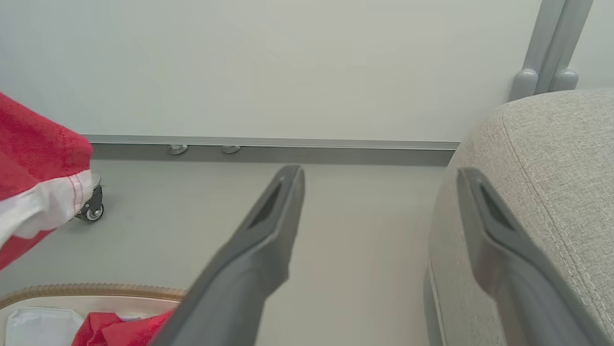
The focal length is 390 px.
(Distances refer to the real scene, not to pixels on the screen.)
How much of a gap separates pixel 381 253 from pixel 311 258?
0.113 meters

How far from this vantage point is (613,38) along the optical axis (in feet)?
1.735

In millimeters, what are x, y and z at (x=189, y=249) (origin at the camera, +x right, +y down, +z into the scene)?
(-188, 124, 673)

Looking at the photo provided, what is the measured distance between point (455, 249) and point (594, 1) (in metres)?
0.463

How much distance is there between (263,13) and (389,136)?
310mm

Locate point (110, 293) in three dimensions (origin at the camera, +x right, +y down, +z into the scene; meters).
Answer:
(-0.210, 0.130, 0.459)

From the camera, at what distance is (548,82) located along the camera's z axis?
59.1 centimetres

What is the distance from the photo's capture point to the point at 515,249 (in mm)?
73

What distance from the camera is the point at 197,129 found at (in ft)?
2.484

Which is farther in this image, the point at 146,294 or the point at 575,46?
the point at 575,46

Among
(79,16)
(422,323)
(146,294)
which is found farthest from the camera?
(79,16)

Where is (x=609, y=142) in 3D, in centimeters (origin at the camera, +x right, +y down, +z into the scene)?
(23.5, -2.3, 26.5)

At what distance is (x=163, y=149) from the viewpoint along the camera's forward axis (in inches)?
34.69

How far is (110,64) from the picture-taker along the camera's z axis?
2.244 feet

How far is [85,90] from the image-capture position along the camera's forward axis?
727mm

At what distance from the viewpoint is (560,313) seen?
60 millimetres

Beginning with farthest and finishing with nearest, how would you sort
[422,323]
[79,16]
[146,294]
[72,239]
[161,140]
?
[161,140] > [72,239] > [79,16] > [422,323] > [146,294]

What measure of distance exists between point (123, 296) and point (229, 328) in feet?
1.444

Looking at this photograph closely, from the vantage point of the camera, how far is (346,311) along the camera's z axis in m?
0.560

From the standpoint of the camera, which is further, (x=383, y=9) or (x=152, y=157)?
(x=152, y=157)

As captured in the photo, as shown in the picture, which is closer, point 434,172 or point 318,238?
point 318,238

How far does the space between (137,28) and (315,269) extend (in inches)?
18.59
